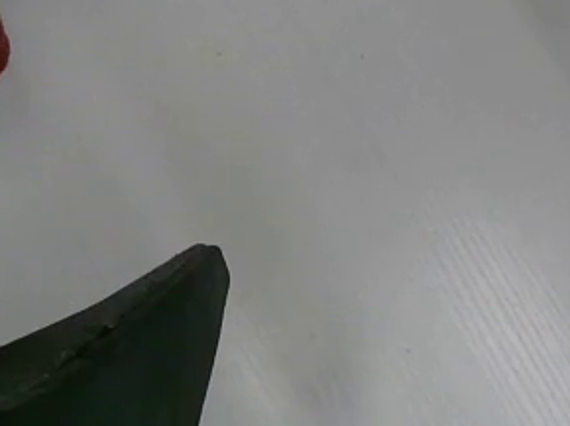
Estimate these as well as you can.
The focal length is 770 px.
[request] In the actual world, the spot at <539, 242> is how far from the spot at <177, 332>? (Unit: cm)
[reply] 27.4
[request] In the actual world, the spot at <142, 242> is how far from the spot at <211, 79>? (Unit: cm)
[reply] 8.1
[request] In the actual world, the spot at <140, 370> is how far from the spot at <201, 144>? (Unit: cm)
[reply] 25.3
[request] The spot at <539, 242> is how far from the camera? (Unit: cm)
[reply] 36.2
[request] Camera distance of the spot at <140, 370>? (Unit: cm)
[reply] 11.1
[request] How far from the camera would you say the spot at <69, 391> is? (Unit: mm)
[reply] 90
